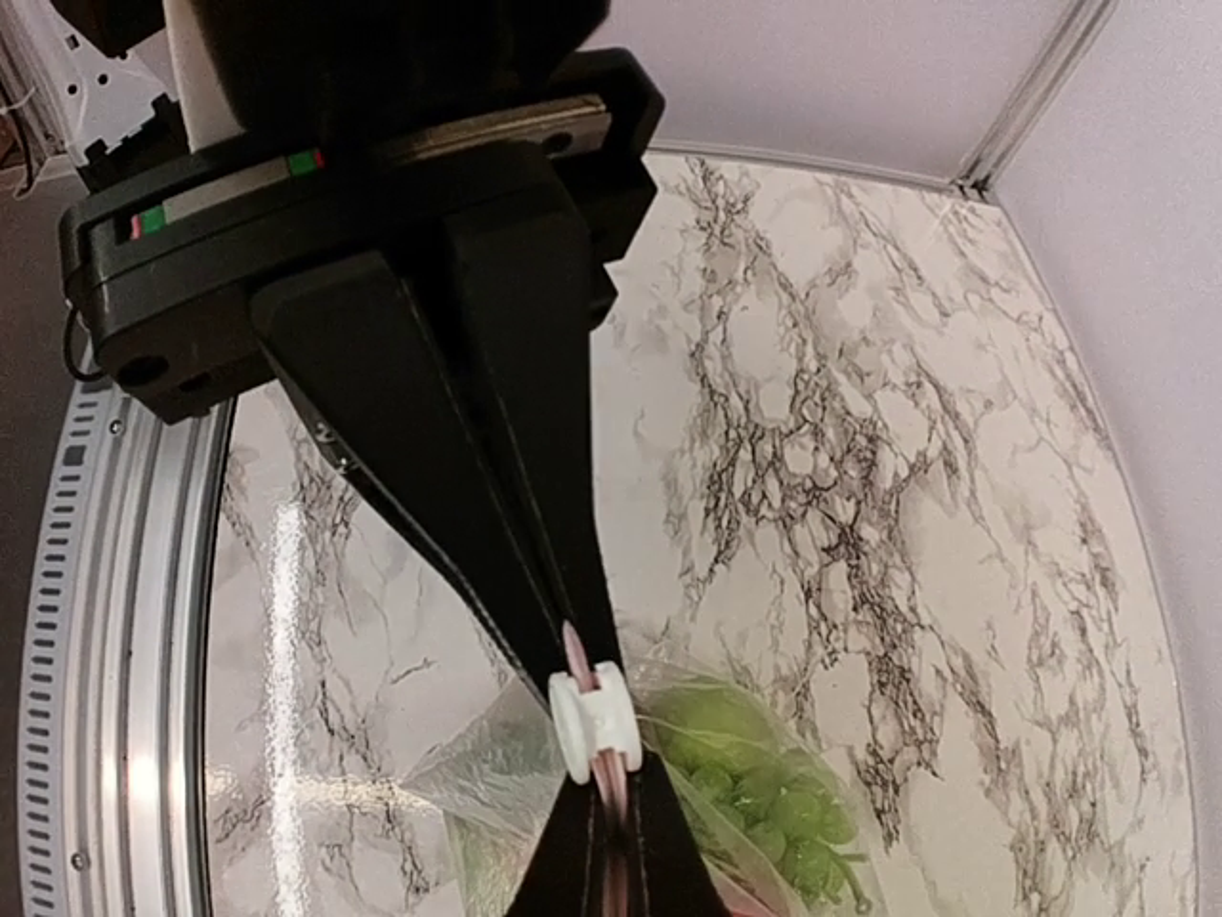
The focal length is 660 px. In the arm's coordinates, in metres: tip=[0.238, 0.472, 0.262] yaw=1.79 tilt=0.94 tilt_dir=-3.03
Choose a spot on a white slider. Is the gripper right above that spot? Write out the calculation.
White slider: pixel (596, 721)
Where the gripper would land: (530, 774)
Offset right in the image ≈ -0.003 m
Offset up in the image ≈ 0.010 m
Image right, in the arm's axes = (cos(yaw), sin(yaw)) = (cos(1.79), sin(1.79)) = (-0.217, 0.976)
Image up, in the arm's axes = (-sin(yaw), cos(yaw)) = (-0.976, -0.217)
Move = offset right * image right + offset up * image up = -0.003 * (-0.217, 0.976) + 0.010 * (-0.976, -0.217) = (-0.009, -0.005) m
Goal = tip + move = (0.238, 0.472) + (-0.009, -0.005) = (0.229, 0.467) m
Distance to move = sqrt((-0.009)^2 + (-0.005)^2) = 0.010 m
Lined up (within 0.02 m)? 0.010 < 0.02, so yes
